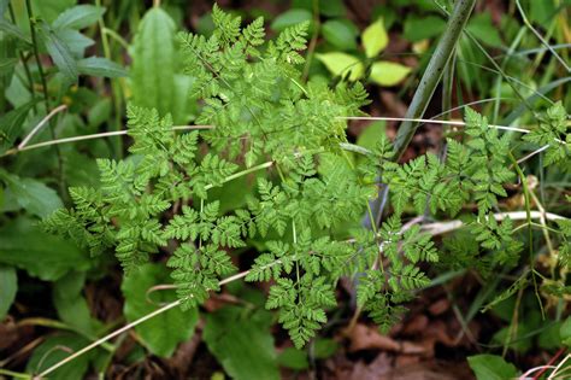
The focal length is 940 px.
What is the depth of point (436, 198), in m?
0.516
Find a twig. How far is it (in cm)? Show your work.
Pixel: (428, 121)
Edge pixels: (341, 116), (527, 130)
Size in the image = √((527 - 341)² + (130 - 116)²) = 187 px
Real size ≈ 10.8 cm
Depth = focal length · real size / size in the image = 940 · 10.8 / 187 = 54.3 cm
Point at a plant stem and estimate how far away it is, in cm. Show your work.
Pixel: (243, 173)
Edge pixels: (205, 188), (272, 162)
Size in the image = √((272 - 205)² + (188 - 162)²) = 72 px
Real size ≈ 4.3 cm
Depth = focal length · real size / size in the image = 940 · 4.3 / 72 = 56.1 cm
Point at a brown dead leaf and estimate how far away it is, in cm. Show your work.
Pixel: (380, 342)
Edge pixels: (349, 335), (424, 351)
Size in the image = √((424 - 349)² + (351 - 335)²) = 77 px
Real size ≈ 6.0 cm
Depth = focal length · real size / size in the image = 940 · 6.0 / 77 = 73.2 cm
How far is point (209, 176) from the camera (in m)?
0.517
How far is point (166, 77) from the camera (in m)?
0.741
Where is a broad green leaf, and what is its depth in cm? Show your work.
Pixel: (156, 65)
Edge pixels: (151, 9), (160, 114)
Size in the image = √((160 - 151)² + (114 - 9)²) = 105 px
Real size ≈ 8.3 cm
Depth = focal length · real size / size in the image = 940 · 8.3 / 105 = 74.3 cm
